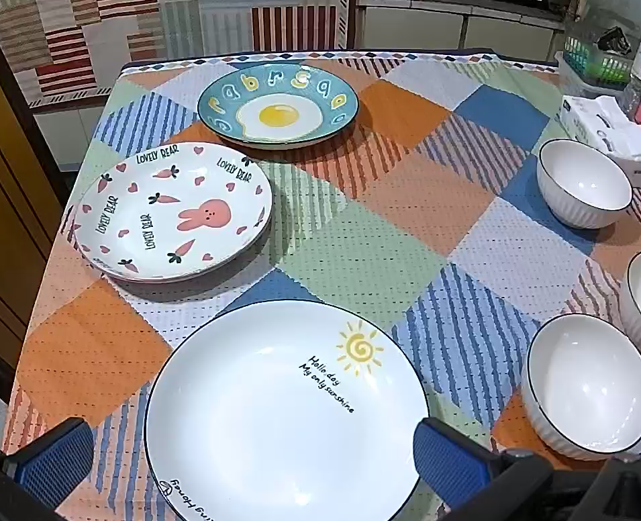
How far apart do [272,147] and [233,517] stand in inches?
15.54

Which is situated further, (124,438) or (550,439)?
(124,438)

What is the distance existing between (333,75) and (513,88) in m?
0.301

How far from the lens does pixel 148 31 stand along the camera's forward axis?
134.4 centimetres

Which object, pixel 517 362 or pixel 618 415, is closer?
pixel 618 415

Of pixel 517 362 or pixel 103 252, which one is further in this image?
pixel 103 252

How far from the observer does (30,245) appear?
70.1 cm

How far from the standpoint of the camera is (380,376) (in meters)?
0.378

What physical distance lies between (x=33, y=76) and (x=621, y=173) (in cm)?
161.5

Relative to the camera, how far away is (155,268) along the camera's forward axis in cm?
45.2

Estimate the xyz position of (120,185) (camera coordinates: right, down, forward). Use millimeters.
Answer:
(-215, -85, 511)

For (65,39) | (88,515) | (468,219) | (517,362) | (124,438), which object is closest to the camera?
(88,515)

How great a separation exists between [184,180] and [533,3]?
145.7 centimetres

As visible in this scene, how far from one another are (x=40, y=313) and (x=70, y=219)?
13.0cm

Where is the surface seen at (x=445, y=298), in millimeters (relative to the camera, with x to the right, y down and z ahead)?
(115, 33, 449)

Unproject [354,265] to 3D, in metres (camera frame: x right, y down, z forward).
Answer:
(0.032, 0.004, 0.473)

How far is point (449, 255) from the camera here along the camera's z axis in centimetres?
48.6

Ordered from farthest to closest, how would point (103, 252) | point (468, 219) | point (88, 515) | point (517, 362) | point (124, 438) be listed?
1. point (468, 219)
2. point (103, 252)
3. point (517, 362)
4. point (124, 438)
5. point (88, 515)

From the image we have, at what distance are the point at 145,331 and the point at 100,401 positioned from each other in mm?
76

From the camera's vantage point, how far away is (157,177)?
531mm

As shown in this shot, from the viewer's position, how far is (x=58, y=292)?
435mm

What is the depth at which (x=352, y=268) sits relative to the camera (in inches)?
18.54

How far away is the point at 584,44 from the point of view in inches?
25.21
